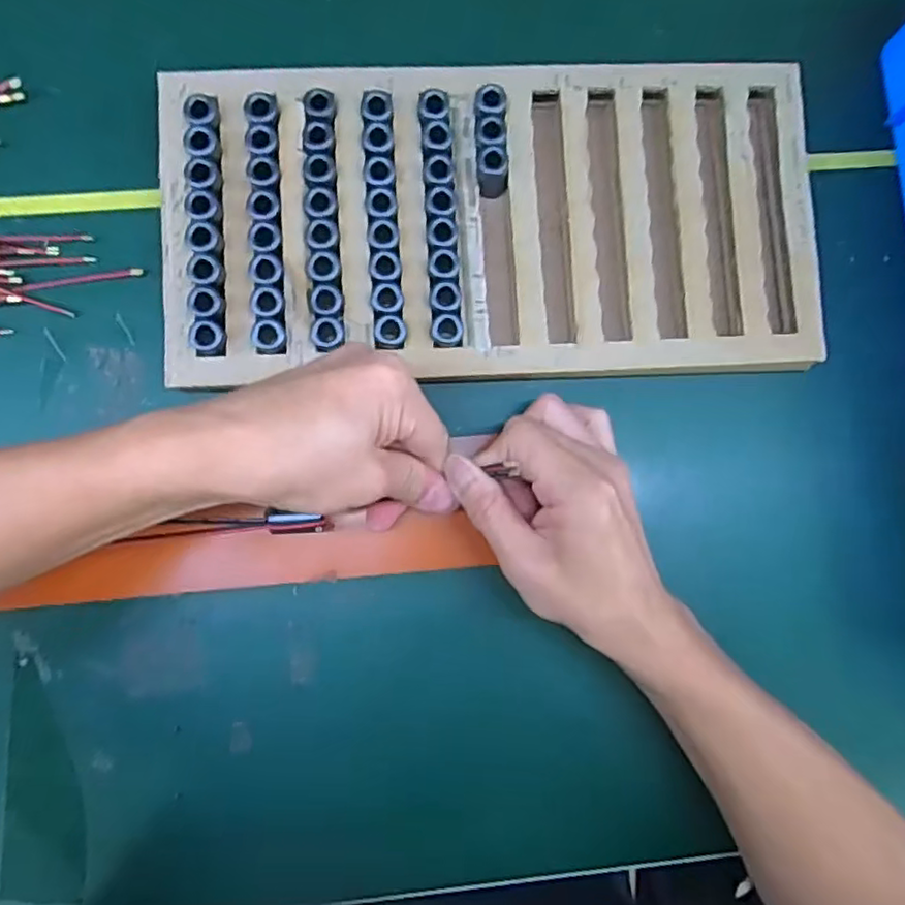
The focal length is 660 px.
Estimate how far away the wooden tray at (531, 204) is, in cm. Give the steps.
Endpoints: (159, 230), (813, 213)
True span ≈ 36.7 cm
Span in the image = √((813 − 159)² + (230 − 213)²) = 654 px
Depth = focal length × true span / span in the image = 660 × 36.7 / 654 = 37.0 cm
